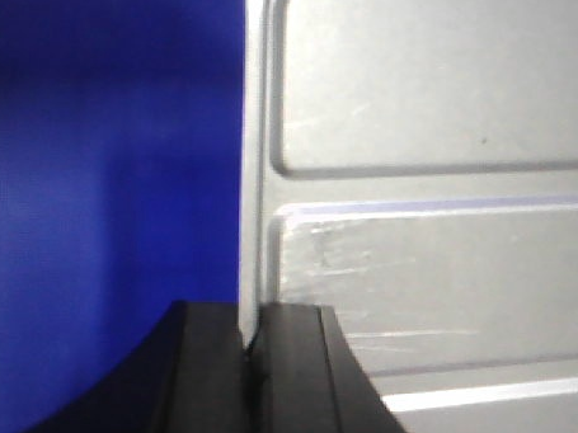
What is the distance between the camera and the point at <449, 310> in m? Number only.
0.146
The point at <222, 238> — depth in m? Number only.
0.324
Distance of the point at <51, 79> from the lens in m? Number only.
0.329
How far is the point at <455, 272> from me, looking through this camera in m? Number only.
0.146
Depth reading at the point at <60, 288> in m? Number only.
0.294
For this image, determine the depth of the point at <342, 156>. (Unit: m) Number only.
0.135
What is the depth value of the point at <569, 431> in m? Number only.
0.158
How far is the point at <60, 288> away from the point at <51, 79> in m? Number only.
0.117
